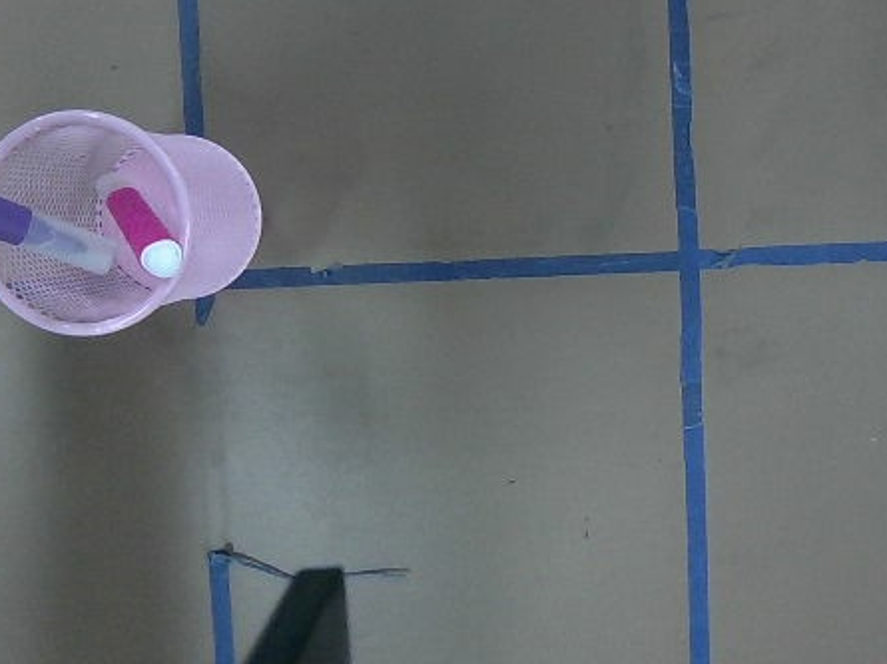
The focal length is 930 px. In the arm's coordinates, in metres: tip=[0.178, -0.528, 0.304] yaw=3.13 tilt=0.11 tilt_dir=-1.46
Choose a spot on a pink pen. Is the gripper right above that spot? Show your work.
Pink pen: at (158, 250)
Where the gripper would land: (590, 364)
Gap right in the picture ≈ -0.165 m
Gap up in the picture ≈ 0.062 m
Picture right, in the arm's axes = (cos(yaw), sin(yaw)) = (cos(3.13), sin(3.13)) = (-1.000, 0.012)
Picture up, in the arm's axes = (-sin(yaw), cos(yaw)) = (-0.012, -1.000)
Move = gap right × picture right + gap up × picture up = -0.165 × (-1.000, 0.012) + 0.062 × (-0.012, -1.000) = (0.164, -0.064) m
Goal = tip + move = (0.178, -0.528) + (0.164, -0.064) = (0.342, -0.592) m
Length of the move = √(0.164² + (-0.064)²) = 0.176 m
Lined up (within 0.02 m)? 0.176 ≥ 0.02, so no
